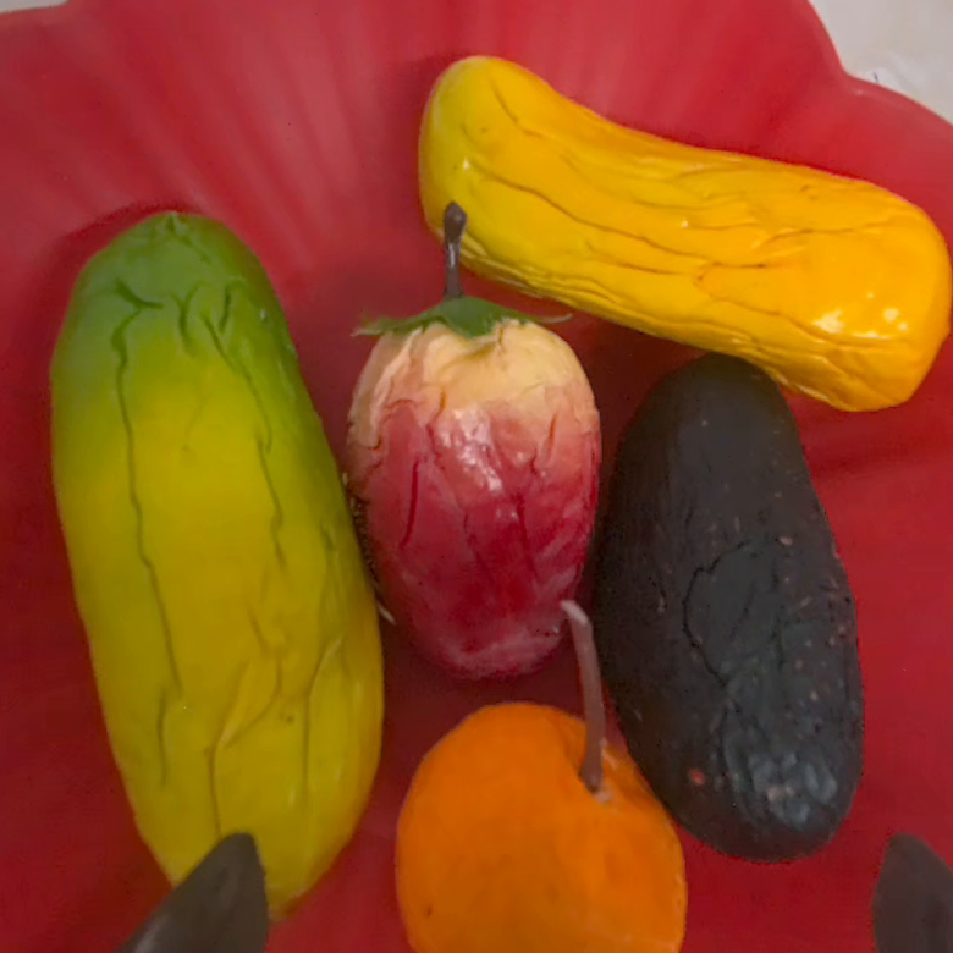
Width of the dark avocado located at 720,579 please.
a) 82mm
b) 139mm
c) 49mm
d) 29mm
=> c)
What is the maximum extent of the green-yellow mango located at 222,594?
a) 55mm
b) 115mm
=> b)
